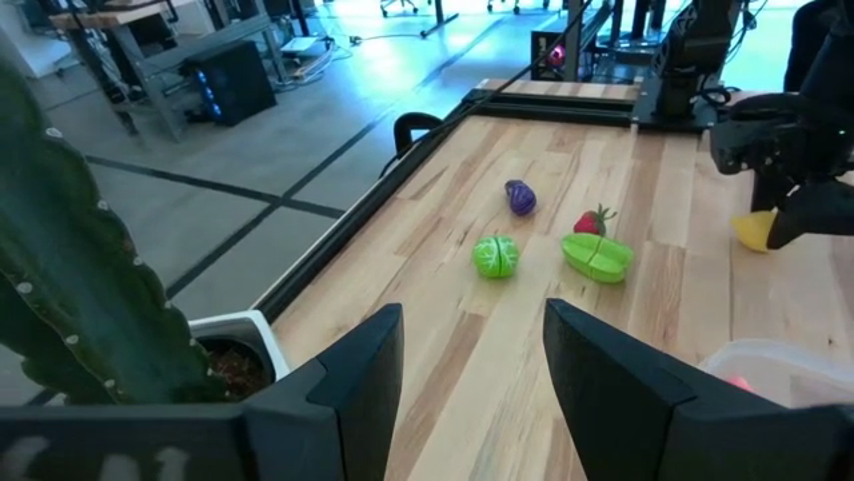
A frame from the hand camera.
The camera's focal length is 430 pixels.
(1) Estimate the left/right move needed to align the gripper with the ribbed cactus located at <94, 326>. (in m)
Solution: left: 0.16 meters
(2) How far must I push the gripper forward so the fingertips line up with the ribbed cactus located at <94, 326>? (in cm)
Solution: 7 centimeters
